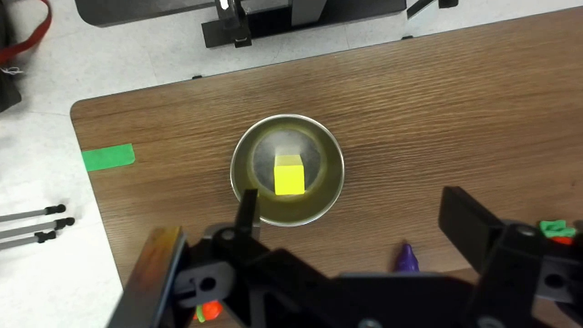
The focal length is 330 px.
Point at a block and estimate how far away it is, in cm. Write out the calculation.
Position in the image: (289, 180)
Opposite edges: (274, 175), (304, 174)
Size in the image = sqrt((304 - 274)**2 + (175 - 174)**2) = 30 px
True size ~ 2.9 cm
Depth = focal length * true size / size in the image = 330 * 2.9 / 30 = 31.9 cm
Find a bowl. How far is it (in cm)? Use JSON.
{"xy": [292, 213], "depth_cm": 37.4}
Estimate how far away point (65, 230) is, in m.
1.206
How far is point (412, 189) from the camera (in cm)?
40.0
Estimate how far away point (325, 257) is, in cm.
41.9
